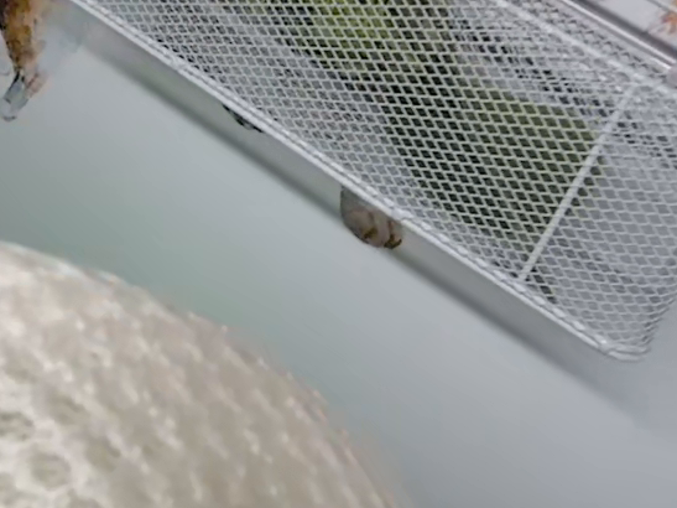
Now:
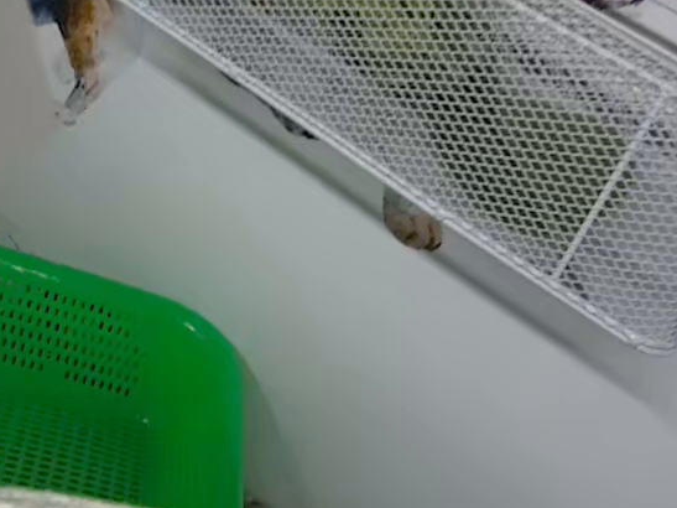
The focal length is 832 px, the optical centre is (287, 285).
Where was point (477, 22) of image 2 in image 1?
[433, 8]
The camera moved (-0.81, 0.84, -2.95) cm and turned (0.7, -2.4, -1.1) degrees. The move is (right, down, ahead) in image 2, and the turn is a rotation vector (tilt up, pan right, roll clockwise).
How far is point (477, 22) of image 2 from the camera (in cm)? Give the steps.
Same point in image 1: (433, 8)
Lens distortion: small, but non-square pixels can throw off triangulation
Depth by eye ≈ 38.3 cm
